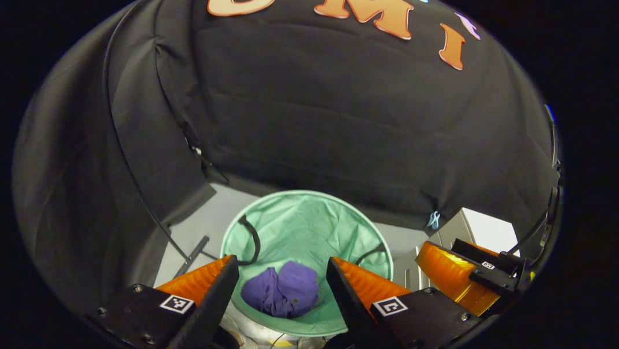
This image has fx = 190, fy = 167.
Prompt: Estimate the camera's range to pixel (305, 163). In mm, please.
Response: 852

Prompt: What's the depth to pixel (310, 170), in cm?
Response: 88

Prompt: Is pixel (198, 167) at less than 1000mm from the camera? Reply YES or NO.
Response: YES

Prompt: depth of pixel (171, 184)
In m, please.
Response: 0.64

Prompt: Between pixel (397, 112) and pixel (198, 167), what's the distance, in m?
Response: 0.94

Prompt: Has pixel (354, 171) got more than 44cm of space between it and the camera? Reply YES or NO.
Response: YES

